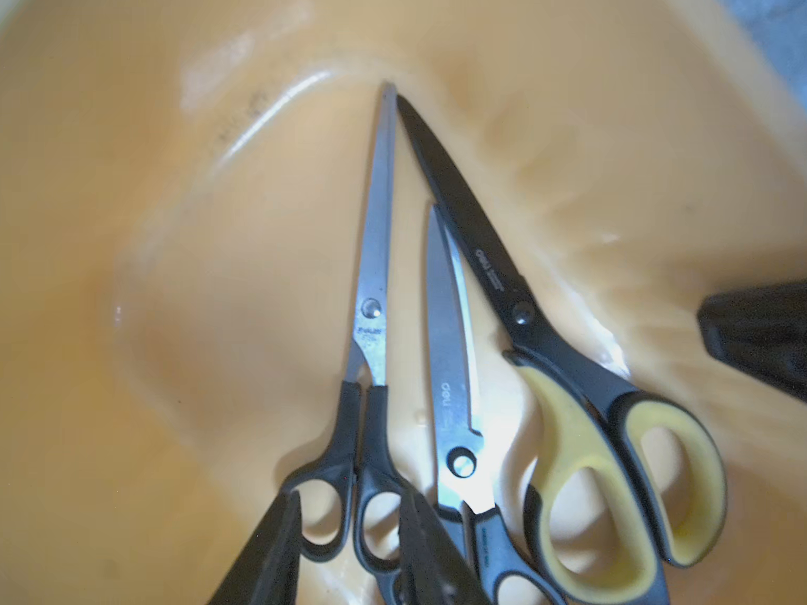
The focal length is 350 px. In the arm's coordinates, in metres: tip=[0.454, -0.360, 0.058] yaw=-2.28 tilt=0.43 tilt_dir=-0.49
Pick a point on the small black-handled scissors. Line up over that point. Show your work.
Small black-handled scissors: at (356, 467)
Spot straight below the gripper: (366, 440)
Gap right in the image ≈ -0.004 m
Gap up in the image ≈ -0.010 m
Image right, in the arm's axes = (cos(yaw), sin(yaw)) = (cos(-2.28), sin(-2.28)) = (-0.651, -0.759)
Image up, in the arm's axes = (-sin(yaw), cos(yaw)) = (0.759, -0.651)
Move = gap right * image right + gap up * image up = -0.004 * (-0.651, -0.759) + (-0.010) * (0.759, -0.651) = (-0.005, 0.010) m
Target = tip + move = (0.454, -0.360) + (-0.005, 0.010) = (0.449, -0.350) m
Length of the move = sqrt((-0.005)^2 + 0.010^2) = 0.011 m
Already lined up (within 0.02 m)? 0.011 < 0.02, so yes
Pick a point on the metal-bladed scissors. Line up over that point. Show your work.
Metal-bladed scissors: at (599, 415)
Spot straight below the gripper: (366, 440)
Gap right in the image ≈ 0.079 m
Gap up in the image ≈ 0.010 m
Image right, in the arm's axes = (cos(yaw), sin(yaw)) = (cos(-2.28), sin(-2.28)) = (-0.651, -0.759)
Image up, in the arm's axes = (-sin(yaw), cos(yaw)) = (0.759, -0.651)
Move = gap right * image right + gap up * image up = 0.079 * (-0.651, -0.759) + 0.010 * (0.759, -0.651) = (-0.044, -0.066) m
Target = tip + move = (0.454, -0.360) + (-0.044, -0.066) = (0.410, -0.426) m
Length of the move = sqrt((-0.044)^2 + (-0.066)^2) = 0.079 m
Already lined up (within 0.02 m)? 0.079 >= 0.02, so no
